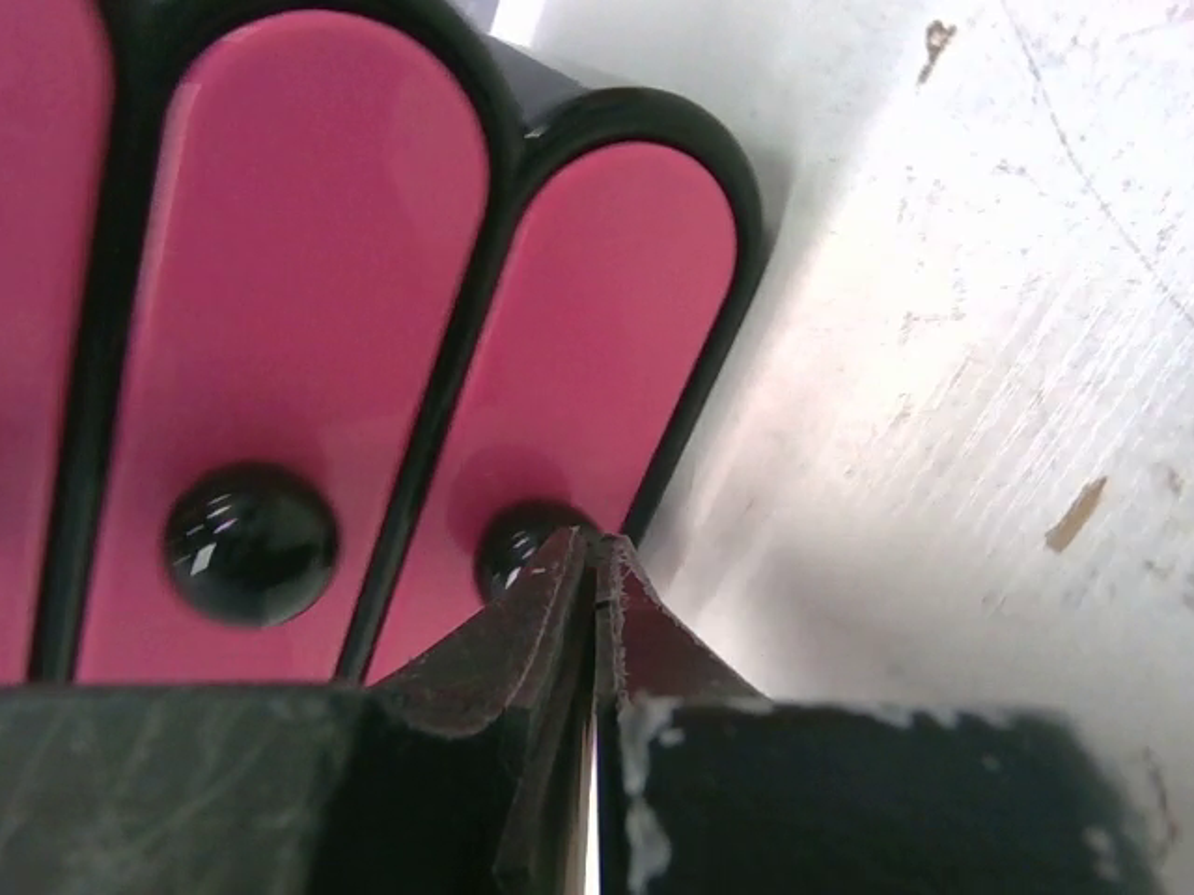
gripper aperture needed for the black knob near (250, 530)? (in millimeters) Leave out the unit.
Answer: 29
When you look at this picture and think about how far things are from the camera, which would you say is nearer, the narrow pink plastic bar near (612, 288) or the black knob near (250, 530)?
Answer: black knob
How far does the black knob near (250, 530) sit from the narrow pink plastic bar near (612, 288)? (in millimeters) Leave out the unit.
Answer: 82
